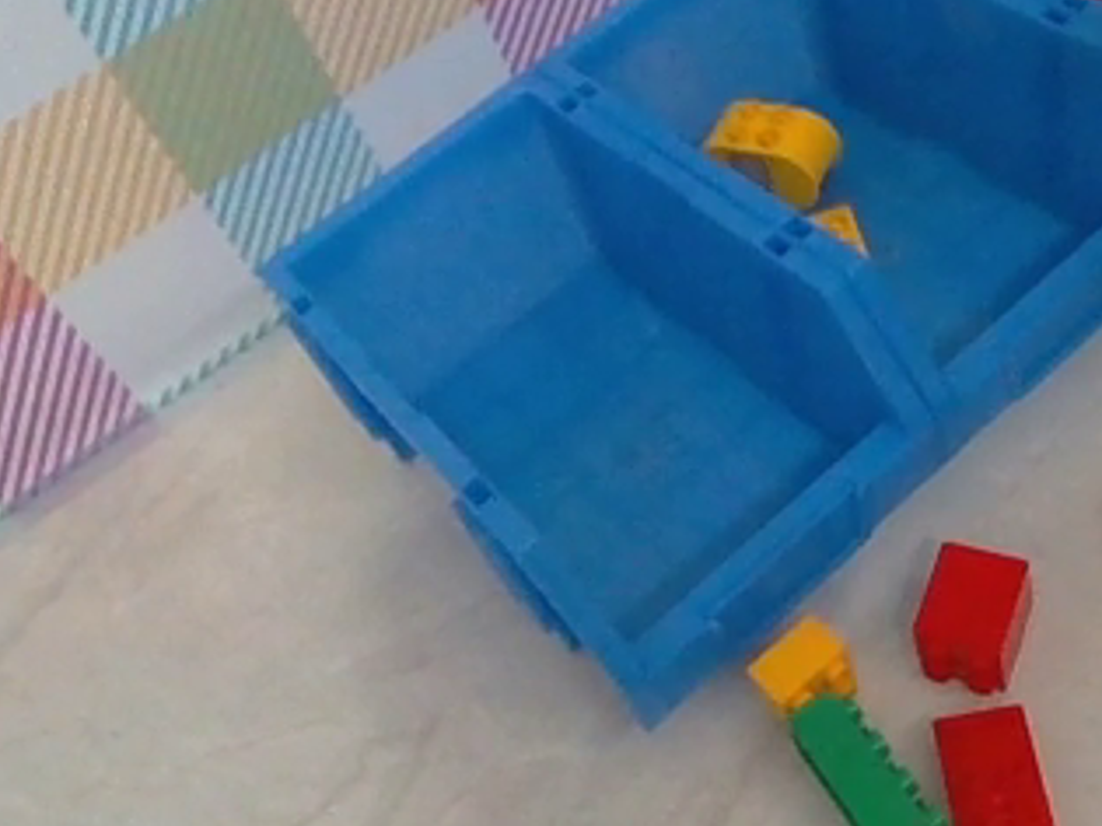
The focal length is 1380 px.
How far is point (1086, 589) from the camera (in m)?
0.508
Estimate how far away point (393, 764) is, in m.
0.543
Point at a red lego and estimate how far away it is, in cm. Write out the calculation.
Position in the image: (995, 785)
Endpoints: (952, 825), (1047, 803)
Apparent size = sqrt((1047 - 952)**2 + (825 - 803)**2) = 98 px
Physical size ~ 3.2 cm
Depth = focal length * physical size / apparent size = 1380 * 3.2 / 98 = 45.1 cm
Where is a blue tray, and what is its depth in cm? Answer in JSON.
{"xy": [676, 400], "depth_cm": 61.5}
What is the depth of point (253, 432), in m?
0.683
